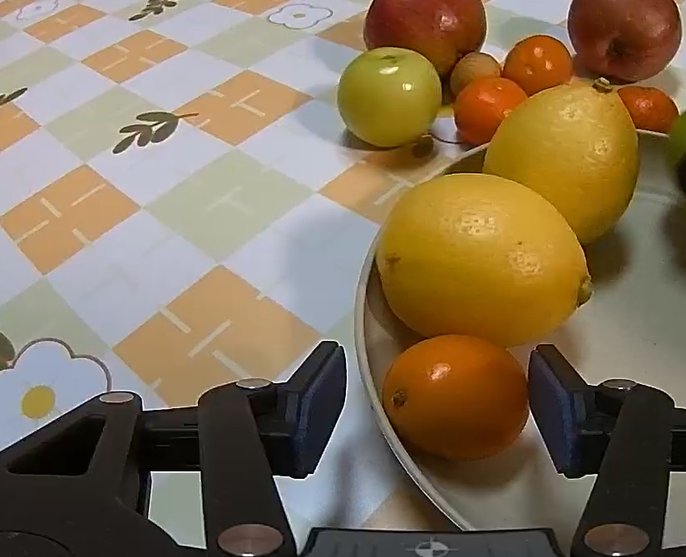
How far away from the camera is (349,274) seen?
22.9 centimetres

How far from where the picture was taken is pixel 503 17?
0.366 m

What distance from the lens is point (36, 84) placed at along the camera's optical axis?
1.134 ft

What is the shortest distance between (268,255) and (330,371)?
115 mm

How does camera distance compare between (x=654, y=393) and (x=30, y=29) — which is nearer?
(x=654, y=393)

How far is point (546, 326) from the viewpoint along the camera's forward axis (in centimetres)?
17.7

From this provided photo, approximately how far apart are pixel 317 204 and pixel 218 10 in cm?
21.9

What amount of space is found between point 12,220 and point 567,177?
0.239 metres

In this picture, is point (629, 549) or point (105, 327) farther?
point (105, 327)

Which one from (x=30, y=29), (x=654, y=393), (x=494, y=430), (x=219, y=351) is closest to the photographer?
(x=654, y=393)

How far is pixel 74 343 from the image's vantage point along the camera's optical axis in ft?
0.702

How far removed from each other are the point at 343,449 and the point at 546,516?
0.062 metres

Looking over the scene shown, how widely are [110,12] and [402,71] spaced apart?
279 mm

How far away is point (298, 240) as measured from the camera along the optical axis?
24.3cm

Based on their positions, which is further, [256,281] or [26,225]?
[26,225]

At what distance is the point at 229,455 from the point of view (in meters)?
0.085

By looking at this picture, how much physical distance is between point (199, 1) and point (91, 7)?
96 millimetres

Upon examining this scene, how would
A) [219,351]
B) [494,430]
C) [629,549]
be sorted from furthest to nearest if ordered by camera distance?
[219,351], [494,430], [629,549]

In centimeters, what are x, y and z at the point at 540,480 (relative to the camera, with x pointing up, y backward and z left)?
(-5.8, -16.3, -5.4)

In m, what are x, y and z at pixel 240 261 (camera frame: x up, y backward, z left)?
(0.006, -0.237, 0.039)

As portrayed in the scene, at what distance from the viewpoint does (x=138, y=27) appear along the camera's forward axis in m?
0.388

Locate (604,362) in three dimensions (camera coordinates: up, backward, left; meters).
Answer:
(-0.030, -0.193, -0.086)

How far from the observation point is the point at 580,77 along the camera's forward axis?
31.3 centimetres
